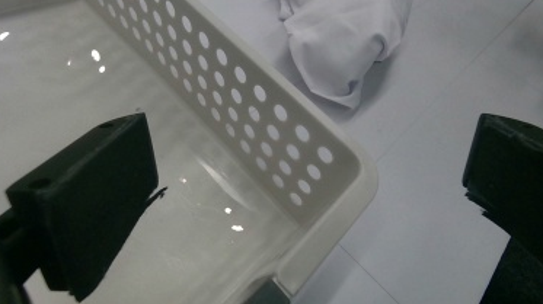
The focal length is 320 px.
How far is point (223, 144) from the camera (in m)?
0.21
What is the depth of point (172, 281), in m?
0.17
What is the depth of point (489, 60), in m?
0.36
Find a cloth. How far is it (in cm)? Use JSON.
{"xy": [353, 29], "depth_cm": 23.0}
